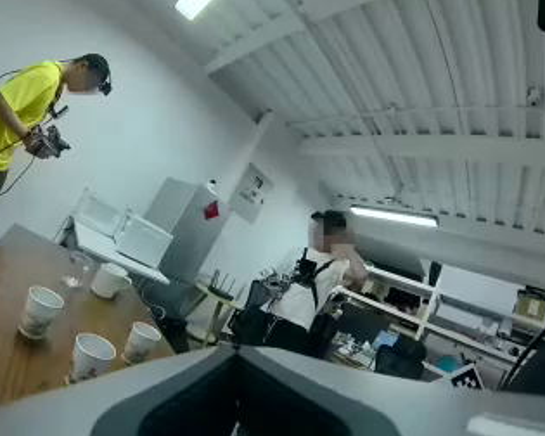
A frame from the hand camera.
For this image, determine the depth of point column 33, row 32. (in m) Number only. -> 1.37
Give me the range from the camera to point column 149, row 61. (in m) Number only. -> 2.15
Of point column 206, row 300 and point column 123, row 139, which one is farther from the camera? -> point column 206, row 300
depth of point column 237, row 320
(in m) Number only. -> 2.80
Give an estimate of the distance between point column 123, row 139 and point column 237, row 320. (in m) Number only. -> 2.25
